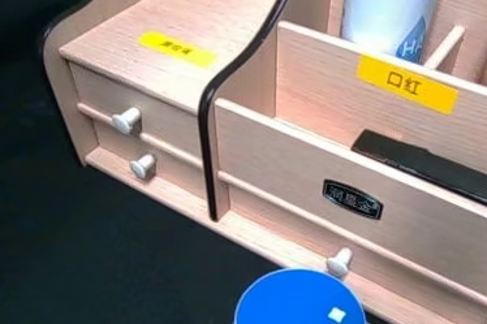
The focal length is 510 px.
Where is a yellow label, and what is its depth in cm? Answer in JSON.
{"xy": [417, 87], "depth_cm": 24.1}
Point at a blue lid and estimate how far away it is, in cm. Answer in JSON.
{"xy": [301, 322], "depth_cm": 20.9}
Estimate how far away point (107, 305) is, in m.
0.27
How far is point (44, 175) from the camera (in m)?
0.34
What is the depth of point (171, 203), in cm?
31.7
